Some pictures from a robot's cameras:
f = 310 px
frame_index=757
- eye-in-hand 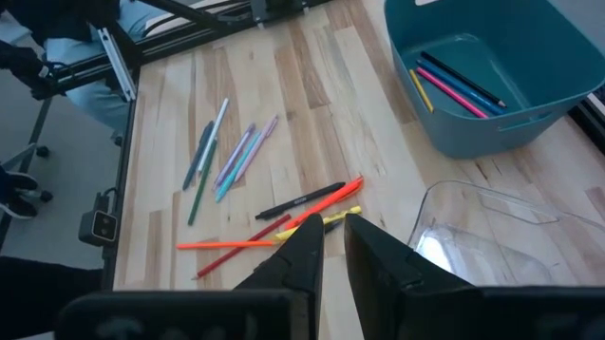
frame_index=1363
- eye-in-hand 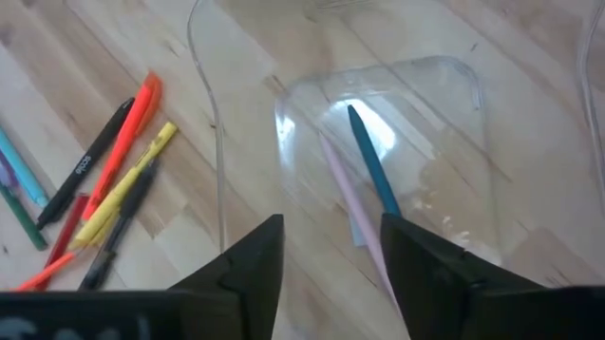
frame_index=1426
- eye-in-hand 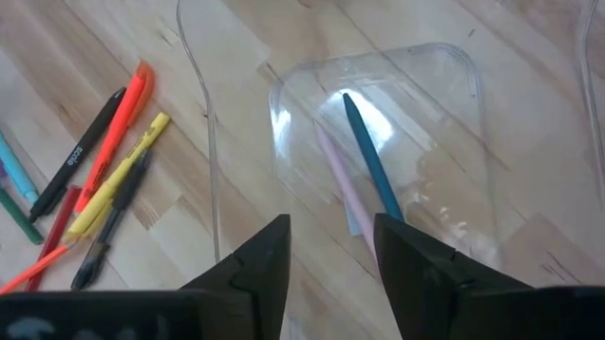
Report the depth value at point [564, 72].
20.1 cm or so.
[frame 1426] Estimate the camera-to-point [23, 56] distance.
Maybe 28.7 cm.
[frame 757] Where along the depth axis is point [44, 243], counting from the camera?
Approximately 158.7 cm.
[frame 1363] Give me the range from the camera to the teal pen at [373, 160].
Maybe 22.2 cm.
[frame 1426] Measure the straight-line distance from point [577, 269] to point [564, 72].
Estimated: 12.7 cm.
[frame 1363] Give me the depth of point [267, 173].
Approximately 23.9 cm.
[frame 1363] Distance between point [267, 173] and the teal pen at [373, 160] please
Approximately 8.1 cm.
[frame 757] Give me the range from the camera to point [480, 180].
About 42.2 cm from the camera.
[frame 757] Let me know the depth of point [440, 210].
41.6 cm or so.
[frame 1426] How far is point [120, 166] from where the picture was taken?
Point [120, 166] sits about 25.0 cm away.
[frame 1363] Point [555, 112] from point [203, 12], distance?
I get 27.8 cm.
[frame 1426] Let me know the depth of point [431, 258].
The camera is 7.0 cm from point [431, 258].
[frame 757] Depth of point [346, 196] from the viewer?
The depth is 45.1 cm.
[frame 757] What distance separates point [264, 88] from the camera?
Around 60.1 cm.
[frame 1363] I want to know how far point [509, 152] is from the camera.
Close to 20.7 cm.
